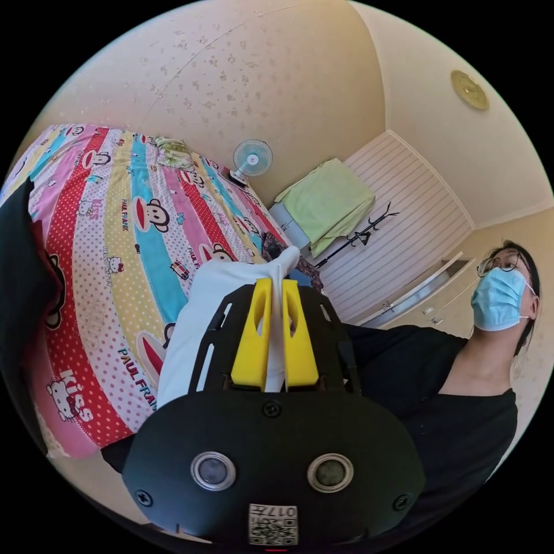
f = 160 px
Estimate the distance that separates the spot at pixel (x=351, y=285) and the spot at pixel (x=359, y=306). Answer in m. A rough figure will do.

0.4 metres

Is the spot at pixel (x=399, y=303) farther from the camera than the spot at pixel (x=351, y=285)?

No

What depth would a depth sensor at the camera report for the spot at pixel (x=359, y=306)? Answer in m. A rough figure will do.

2.5 metres

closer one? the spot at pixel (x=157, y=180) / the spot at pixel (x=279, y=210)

The spot at pixel (x=157, y=180)

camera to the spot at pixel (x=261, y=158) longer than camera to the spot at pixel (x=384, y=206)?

No

